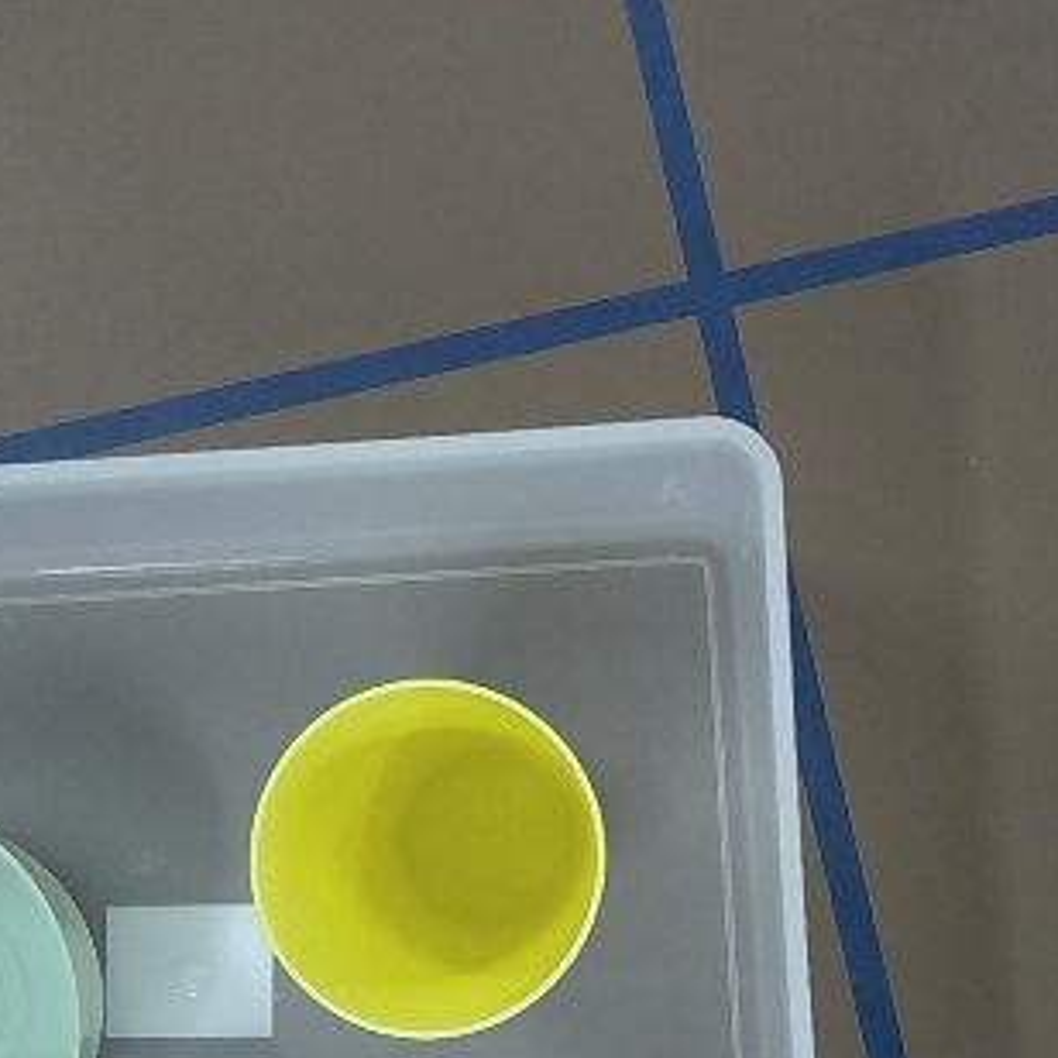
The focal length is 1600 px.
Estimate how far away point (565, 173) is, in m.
0.435
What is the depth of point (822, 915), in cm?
41.9
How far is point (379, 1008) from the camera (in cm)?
35.2
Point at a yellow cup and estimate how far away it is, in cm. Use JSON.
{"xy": [427, 853], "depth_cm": 41.8}
